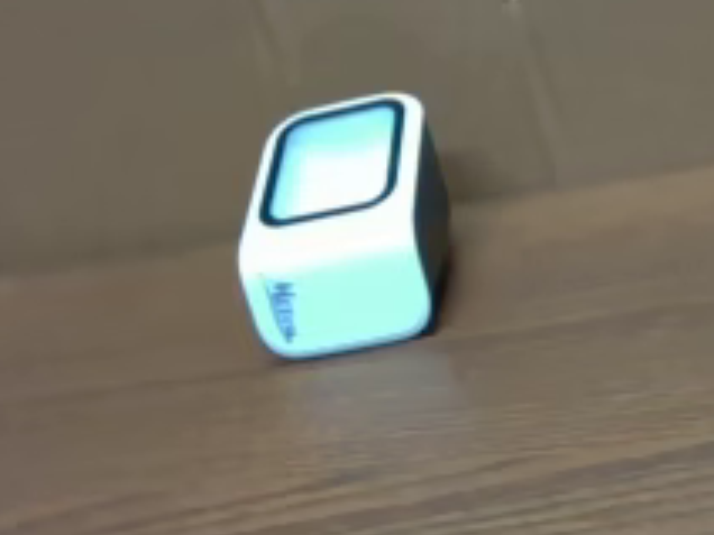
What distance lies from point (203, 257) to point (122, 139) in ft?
0.325

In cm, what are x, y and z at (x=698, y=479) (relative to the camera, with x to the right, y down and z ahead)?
(12.2, 7.7, 37.9)

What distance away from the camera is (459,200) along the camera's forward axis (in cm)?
68.5

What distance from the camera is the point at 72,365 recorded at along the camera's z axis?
2.145 ft

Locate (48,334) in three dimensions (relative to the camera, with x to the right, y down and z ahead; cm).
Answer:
(-17.7, 3.9, 70.6)

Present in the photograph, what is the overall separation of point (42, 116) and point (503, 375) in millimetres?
425

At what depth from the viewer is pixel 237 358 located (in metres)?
0.593

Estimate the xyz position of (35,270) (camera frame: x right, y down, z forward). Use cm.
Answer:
(-21.4, 0.1, 81.9)

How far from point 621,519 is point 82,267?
505 mm

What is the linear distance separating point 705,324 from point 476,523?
0.466ft

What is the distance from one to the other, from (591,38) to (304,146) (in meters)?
0.174

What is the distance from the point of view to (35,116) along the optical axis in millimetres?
784

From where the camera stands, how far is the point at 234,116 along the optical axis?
2.390 ft

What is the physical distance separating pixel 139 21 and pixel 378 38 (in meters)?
0.156

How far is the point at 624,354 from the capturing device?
0.467m

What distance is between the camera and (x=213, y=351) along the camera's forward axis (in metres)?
0.610

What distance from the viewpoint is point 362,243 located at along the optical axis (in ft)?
1.766

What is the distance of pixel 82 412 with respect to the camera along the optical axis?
0.597m
